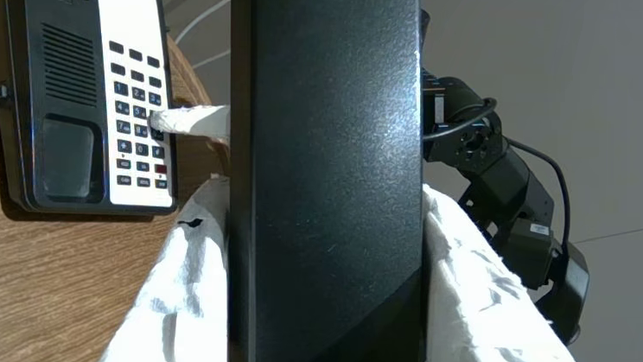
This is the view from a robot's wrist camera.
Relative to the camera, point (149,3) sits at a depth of 19.0 in.
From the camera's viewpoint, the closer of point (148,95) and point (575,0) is point (148,95).
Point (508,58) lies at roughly 37.1 in from the camera.
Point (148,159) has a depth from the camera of 17.7 in.
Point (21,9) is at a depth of 14.1 in.
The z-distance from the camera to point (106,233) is 17.3 in.
